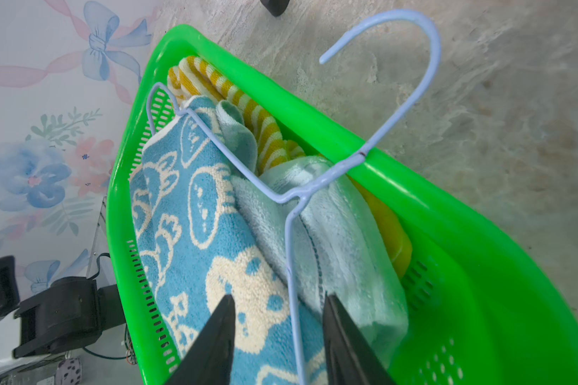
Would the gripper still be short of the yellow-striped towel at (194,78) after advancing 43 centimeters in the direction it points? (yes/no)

no

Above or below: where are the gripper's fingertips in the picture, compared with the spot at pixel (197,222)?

below

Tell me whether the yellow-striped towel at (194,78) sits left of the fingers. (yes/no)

yes

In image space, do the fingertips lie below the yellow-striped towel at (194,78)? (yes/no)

yes

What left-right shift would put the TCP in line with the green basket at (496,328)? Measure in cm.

8.0 centimeters right

